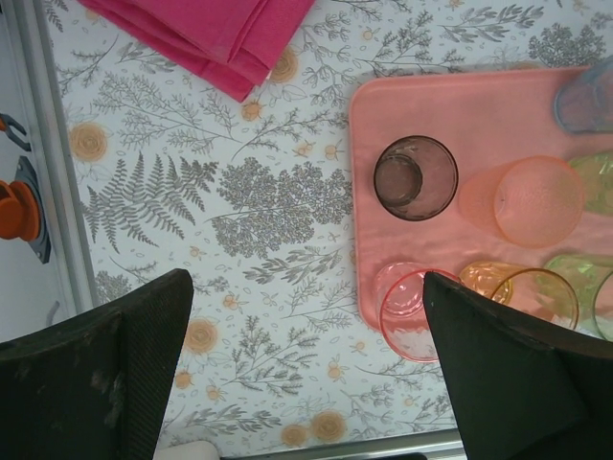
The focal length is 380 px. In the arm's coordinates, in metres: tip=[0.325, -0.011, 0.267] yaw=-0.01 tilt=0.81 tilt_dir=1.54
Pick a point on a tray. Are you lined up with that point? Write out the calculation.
Tray: pixel (431, 106)
Going straight down, the gripper lands at: (302, 232)
Error right in the picture ≈ 0.136 m
Error up in the picture ≈ 0.133 m
Picture right, in the arm's axes = (cos(yaw), sin(yaw)) = (cos(-0.01), sin(-0.01)) = (1.000, -0.010)
Picture up, in the arm's axes = (-sin(yaw), cos(yaw)) = (0.010, 1.000)
Move = error right * picture right + error up * picture up = 0.136 * (1.000, -0.010) + 0.133 * (0.010, 1.000) = (0.137, 0.132) m
Target = tip + move = (0.325, -0.011) + (0.137, 0.132) = (0.462, 0.121) m
Length of the move = sqrt(0.137^2 + 0.132^2) = 0.190 m
Lined up (within 0.02 m)? 0.190 >= 0.02, so no
